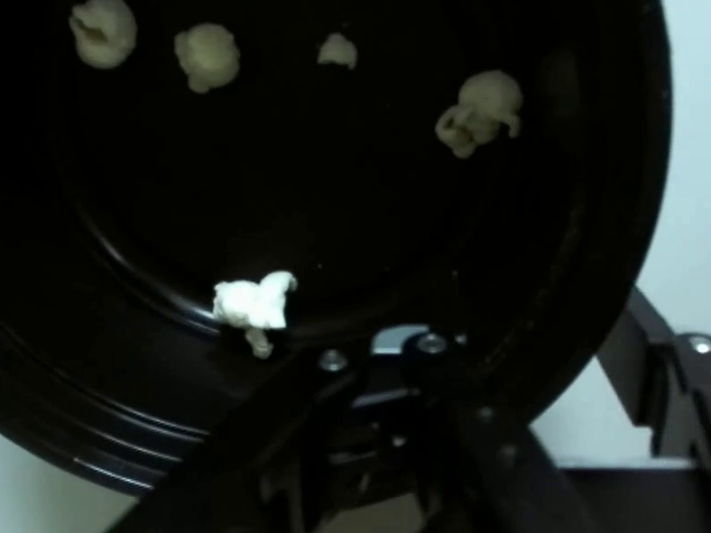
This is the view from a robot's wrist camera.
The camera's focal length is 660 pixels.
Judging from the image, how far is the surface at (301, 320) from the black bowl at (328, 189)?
~1.7 inches
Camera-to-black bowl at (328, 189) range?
~7.4 inches
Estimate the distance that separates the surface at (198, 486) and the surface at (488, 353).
~3.5 inches
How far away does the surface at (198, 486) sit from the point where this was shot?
~3.7 inches
